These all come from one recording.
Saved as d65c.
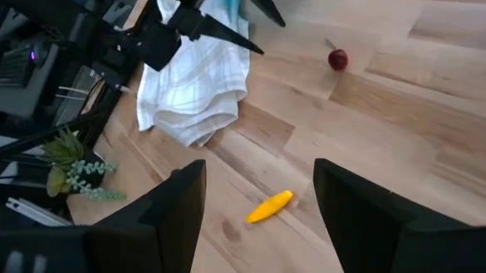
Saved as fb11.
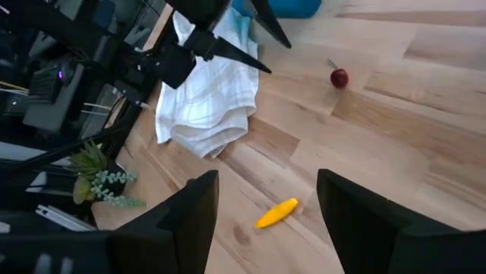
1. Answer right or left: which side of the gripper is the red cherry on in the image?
Right
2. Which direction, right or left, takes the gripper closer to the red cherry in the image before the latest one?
Right
